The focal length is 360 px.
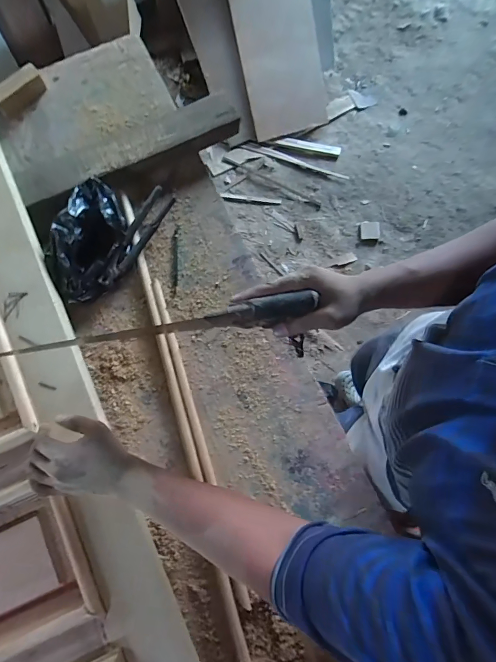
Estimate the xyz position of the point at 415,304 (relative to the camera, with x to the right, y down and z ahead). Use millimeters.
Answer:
(220, -32, 497)

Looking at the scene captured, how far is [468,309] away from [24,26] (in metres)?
1.776

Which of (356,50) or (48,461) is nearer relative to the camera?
(48,461)

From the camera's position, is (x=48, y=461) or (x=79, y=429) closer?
(x=48, y=461)

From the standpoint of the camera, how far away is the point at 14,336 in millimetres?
562

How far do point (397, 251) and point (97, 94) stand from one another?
4.532ft

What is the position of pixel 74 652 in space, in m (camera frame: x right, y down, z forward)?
(-0.251, 0.466, 0.465)

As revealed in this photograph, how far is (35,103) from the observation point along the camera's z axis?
78.7cm

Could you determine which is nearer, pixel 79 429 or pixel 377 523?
pixel 79 429

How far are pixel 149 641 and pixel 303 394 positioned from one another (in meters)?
0.456

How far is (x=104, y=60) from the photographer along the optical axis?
81.3 centimetres

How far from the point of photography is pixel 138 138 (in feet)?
2.349

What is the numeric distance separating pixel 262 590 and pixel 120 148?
0.767 m

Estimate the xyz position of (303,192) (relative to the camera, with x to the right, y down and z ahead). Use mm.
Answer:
(245, -634, 1736)

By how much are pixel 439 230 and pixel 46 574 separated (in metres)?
1.901

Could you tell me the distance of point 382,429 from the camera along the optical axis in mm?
639

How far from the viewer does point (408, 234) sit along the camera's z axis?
1.745 metres

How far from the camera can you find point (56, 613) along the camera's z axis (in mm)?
479

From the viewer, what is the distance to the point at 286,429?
0.647 meters

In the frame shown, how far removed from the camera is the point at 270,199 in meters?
1.717

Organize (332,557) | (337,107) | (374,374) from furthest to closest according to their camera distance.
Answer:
(337,107) > (374,374) > (332,557)

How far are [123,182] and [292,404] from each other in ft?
1.790

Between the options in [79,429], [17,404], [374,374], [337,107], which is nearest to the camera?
[79,429]
